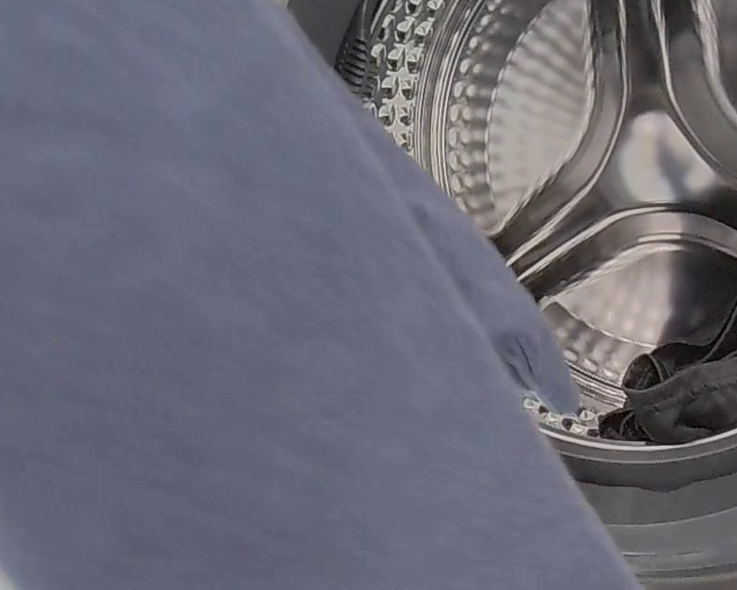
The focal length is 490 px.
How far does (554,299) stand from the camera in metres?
0.48

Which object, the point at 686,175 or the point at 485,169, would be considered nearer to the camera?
the point at 686,175

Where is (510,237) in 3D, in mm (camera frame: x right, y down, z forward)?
(142, -61, 487)

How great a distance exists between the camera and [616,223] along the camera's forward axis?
0.40 metres

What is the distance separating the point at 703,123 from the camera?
0.33m

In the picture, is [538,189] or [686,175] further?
[538,189]

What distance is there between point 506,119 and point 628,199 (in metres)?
0.14

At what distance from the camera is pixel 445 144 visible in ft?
1.61

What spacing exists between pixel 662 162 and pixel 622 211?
5.7 cm

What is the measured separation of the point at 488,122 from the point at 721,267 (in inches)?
10.27

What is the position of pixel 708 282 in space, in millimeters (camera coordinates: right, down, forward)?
(293, -20, 363)

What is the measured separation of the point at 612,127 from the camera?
1.235 ft

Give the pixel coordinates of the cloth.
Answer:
(193,364)

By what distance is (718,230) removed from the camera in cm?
34.1

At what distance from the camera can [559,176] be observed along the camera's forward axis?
0.43 metres

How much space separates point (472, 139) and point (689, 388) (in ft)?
1.15

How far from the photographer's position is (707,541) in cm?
14.7
